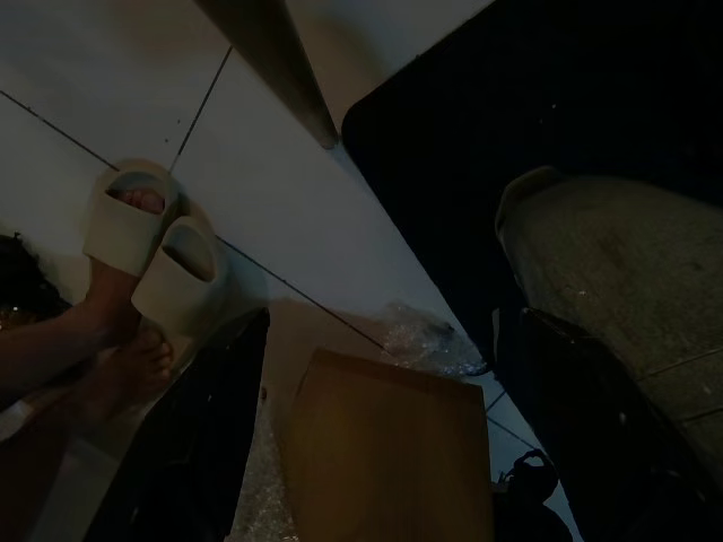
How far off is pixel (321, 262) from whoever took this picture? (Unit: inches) 27.5 in.
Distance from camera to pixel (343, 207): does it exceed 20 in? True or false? True.
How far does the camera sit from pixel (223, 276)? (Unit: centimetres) 64.7 cm.
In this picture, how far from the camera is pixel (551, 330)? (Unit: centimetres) 9.9 cm.
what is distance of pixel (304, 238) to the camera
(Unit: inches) 27.2 in.
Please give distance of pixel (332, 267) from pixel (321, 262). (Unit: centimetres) 1.8 cm.
